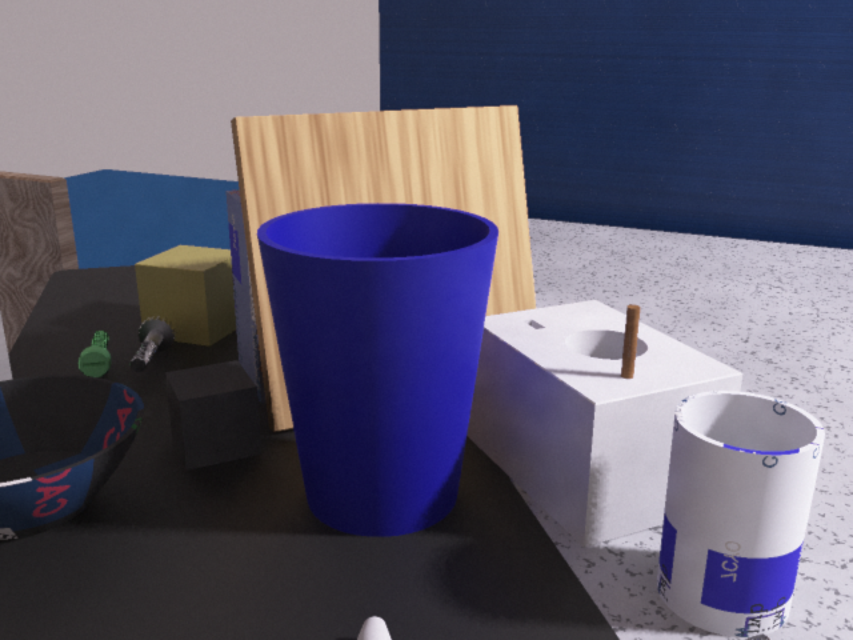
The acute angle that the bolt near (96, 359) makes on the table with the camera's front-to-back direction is 15 degrees.
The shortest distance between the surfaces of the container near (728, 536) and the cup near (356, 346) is 7 centimeters.
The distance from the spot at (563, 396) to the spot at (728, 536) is 7 centimeters.
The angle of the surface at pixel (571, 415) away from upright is 0 degrees.
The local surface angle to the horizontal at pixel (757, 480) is 89 degrees.
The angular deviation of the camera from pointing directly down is 70 degrees.
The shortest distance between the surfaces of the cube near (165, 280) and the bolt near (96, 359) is 2 centimeters.
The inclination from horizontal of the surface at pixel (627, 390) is 2 degrees.
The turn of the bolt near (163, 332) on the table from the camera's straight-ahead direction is 5 degrees.
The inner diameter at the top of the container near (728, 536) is 4 centimeters.
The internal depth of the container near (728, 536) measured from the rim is 5 centimeters.
